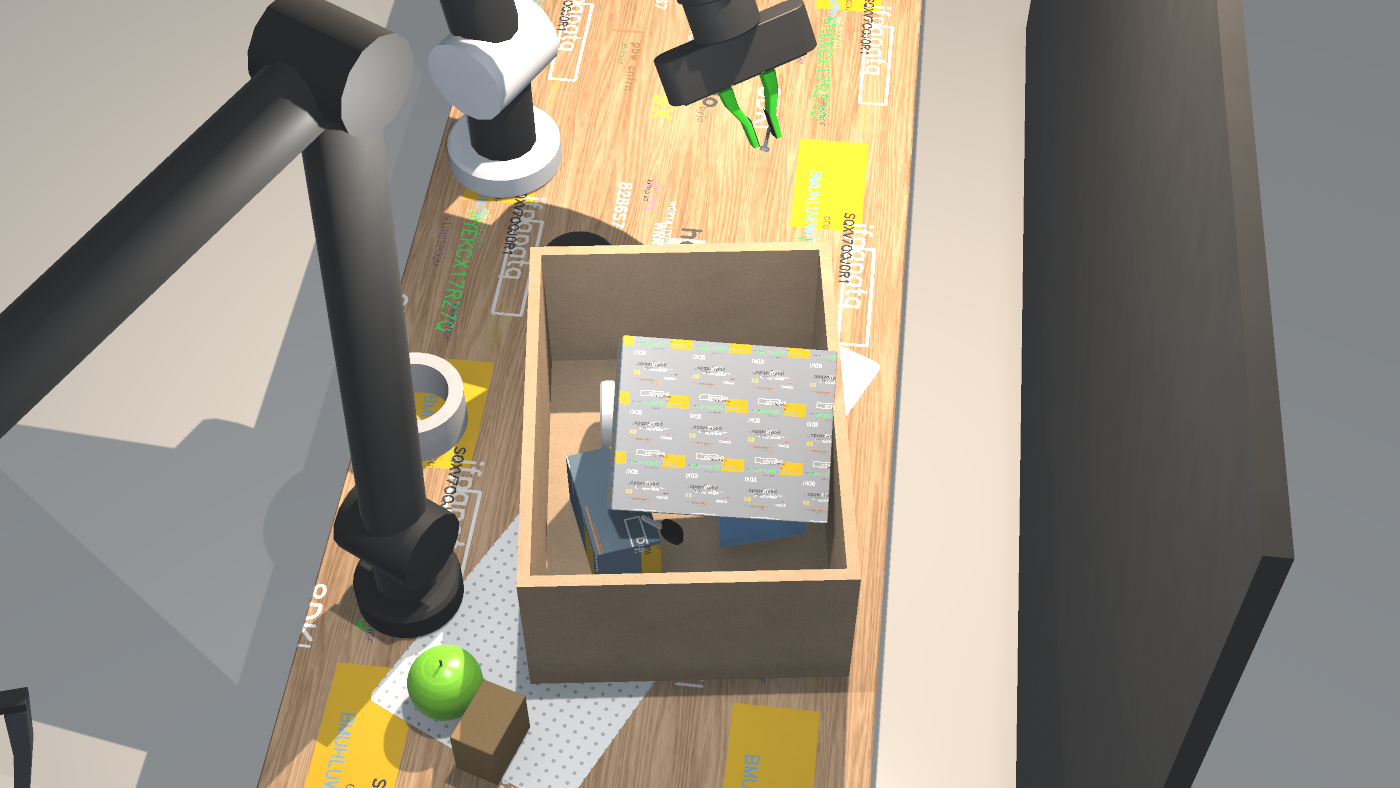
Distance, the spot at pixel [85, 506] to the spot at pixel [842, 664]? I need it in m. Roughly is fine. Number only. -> 1.4
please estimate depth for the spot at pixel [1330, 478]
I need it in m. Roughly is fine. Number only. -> 2.7
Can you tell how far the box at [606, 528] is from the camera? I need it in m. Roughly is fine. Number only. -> 1.8
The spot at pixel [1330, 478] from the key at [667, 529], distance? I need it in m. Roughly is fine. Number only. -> 1.3
